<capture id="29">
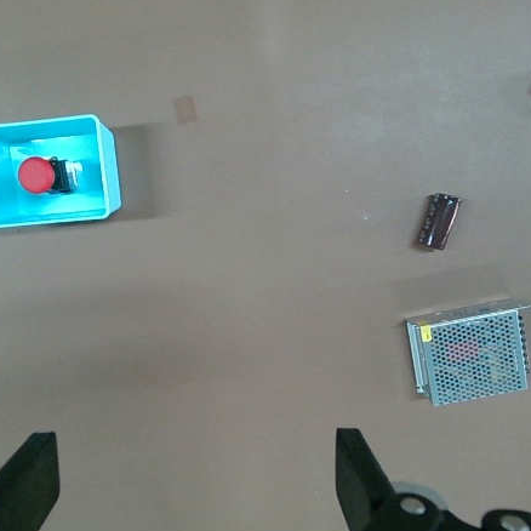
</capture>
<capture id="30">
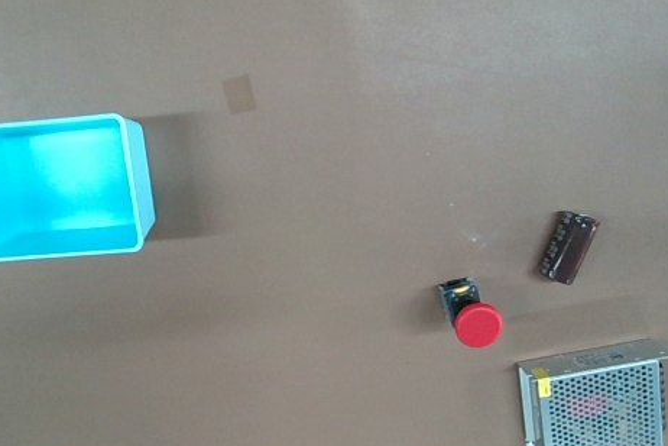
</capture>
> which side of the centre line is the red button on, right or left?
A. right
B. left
A.
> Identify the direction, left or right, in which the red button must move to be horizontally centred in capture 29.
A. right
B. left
A.
